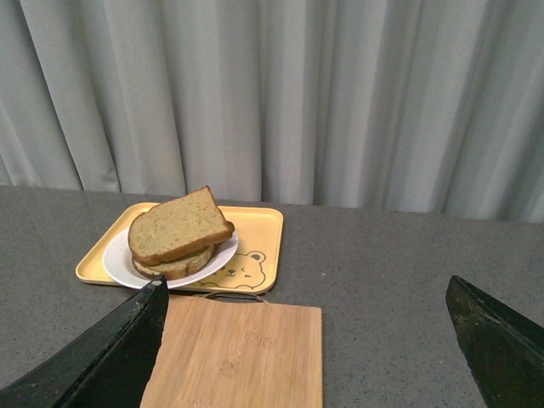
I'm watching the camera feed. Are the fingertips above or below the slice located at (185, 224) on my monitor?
In the shot, the fingertips are below the slice located at (185, 224).
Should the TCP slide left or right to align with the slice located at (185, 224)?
Relative to the end effector, the slice located at (185, 224) falls on the left.
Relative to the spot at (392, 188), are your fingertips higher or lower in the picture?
In the picture, the fingertips appear lower than the spot at (392, 188).
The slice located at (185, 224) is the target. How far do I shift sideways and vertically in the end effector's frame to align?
The in-plane displacement from the gripper axis to the slice located at (185, 224) amounts to 13.5 cm left and 19.8 cm down.
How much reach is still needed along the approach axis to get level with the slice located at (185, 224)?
The gripper's remaining advance to be level with the slice located at (185, 224) is 33.8 cm.
